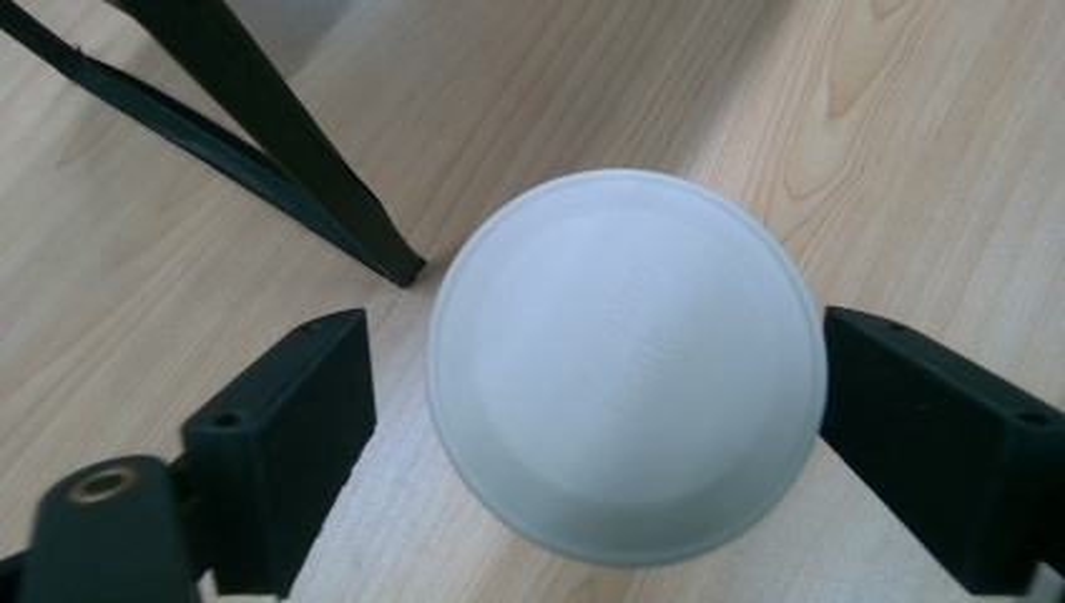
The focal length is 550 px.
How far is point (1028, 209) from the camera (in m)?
0.290
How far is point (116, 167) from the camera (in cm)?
32.0
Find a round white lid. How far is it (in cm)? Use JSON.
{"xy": [609, 440], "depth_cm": 9.8}
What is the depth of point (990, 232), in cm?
28.8
